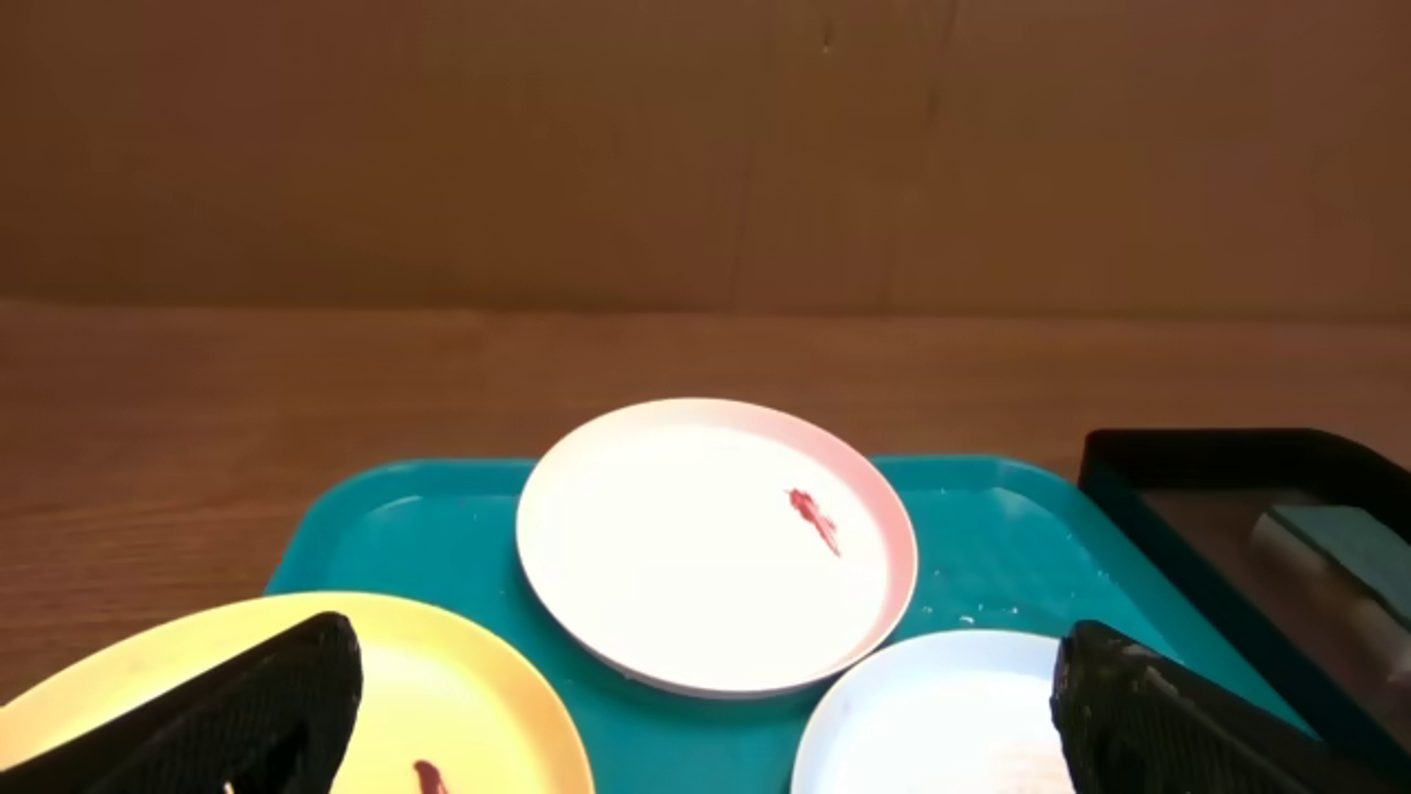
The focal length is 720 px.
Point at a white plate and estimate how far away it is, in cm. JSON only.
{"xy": [684, 552], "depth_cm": 34.4}
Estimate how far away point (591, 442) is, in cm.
37.3
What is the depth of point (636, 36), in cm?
51.3
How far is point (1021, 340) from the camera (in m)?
0.63
